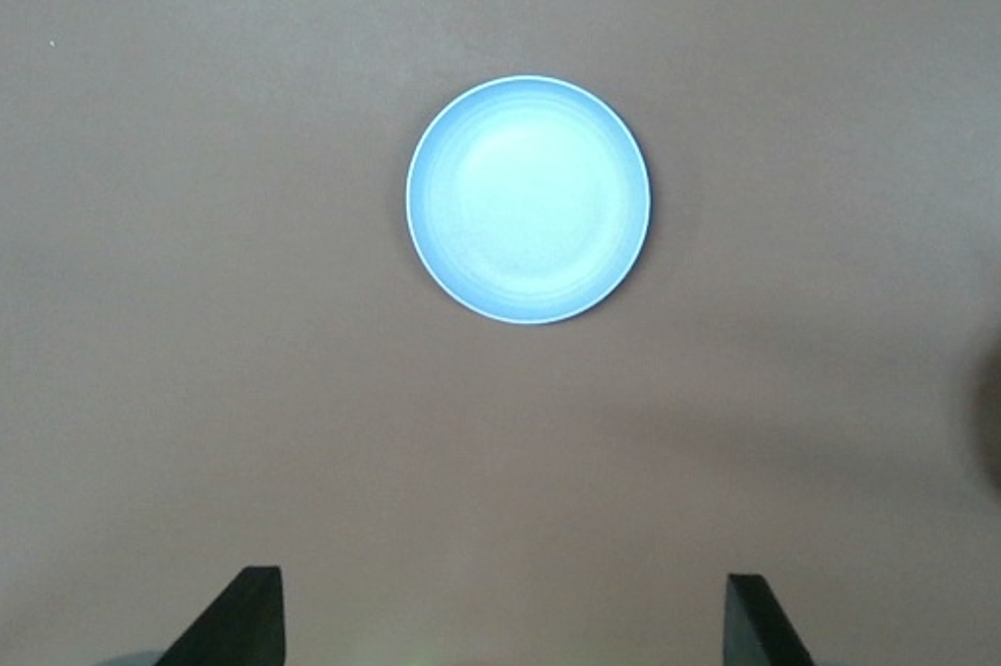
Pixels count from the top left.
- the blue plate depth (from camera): 24.5 in.
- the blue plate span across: 7.8 in.
